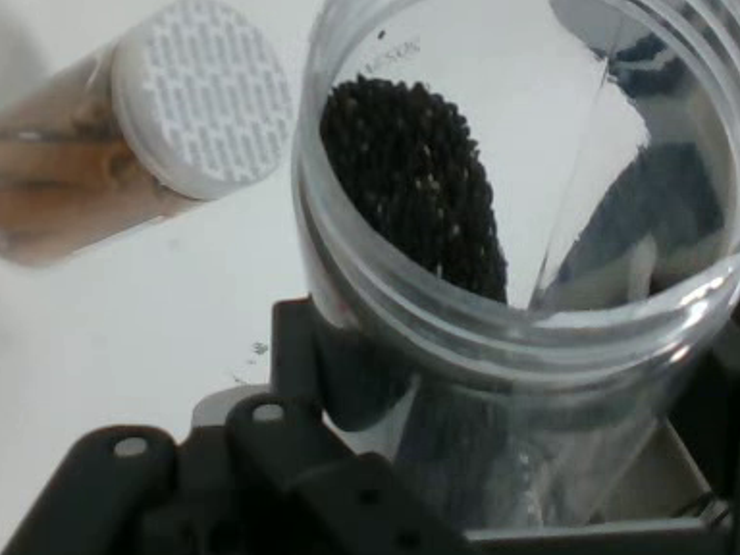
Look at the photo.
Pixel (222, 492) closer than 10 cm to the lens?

Nope

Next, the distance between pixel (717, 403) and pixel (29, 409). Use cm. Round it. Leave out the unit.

31

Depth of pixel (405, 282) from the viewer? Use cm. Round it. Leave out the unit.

15

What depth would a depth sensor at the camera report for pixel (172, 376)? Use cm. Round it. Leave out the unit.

47

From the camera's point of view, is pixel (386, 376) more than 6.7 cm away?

Yep

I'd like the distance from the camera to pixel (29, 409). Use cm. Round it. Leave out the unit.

42

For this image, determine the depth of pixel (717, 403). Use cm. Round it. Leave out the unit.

16

